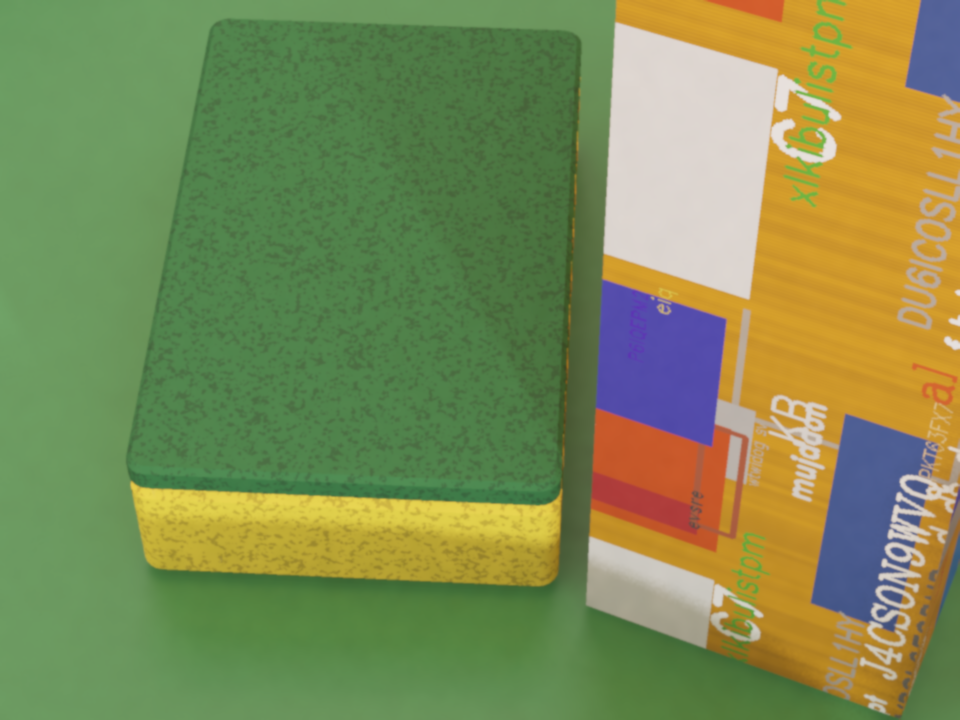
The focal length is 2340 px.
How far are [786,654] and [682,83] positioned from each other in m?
0.125

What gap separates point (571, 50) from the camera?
456mm

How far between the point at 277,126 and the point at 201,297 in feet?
0.146

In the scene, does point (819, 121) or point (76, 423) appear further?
point (76, 423)

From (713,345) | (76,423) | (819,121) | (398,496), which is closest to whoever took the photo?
(819,121)

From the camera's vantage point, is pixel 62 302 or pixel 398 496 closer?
pixel 398 496

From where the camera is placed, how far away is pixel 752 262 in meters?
0.327

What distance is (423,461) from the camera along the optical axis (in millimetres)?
392

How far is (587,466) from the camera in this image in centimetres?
42.9

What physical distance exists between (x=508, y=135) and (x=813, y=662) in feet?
0.383

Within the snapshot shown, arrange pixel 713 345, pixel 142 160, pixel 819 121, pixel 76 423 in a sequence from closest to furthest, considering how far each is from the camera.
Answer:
pixel 819 121, pixel 713 345, pixel 76 423, pixel 142 160

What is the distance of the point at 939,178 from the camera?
30.0 cm

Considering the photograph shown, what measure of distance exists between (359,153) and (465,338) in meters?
0.050

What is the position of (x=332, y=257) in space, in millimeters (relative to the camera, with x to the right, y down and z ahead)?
(-27, -18, 421)

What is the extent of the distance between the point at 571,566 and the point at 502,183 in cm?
7.3

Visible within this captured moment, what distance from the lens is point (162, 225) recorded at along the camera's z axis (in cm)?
46.9

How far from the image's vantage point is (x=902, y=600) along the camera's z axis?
36.9cm

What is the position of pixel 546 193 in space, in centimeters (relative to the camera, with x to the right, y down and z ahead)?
(1.2, -3.1, 43.1)

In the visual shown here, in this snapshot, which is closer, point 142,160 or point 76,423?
point 76,423

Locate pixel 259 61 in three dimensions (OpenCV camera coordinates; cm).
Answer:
(-4.3, -5.8, 45.4)

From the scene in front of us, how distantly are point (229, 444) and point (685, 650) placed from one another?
0.086 metres

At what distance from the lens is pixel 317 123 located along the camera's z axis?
0.443m

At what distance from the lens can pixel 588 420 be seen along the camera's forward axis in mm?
436
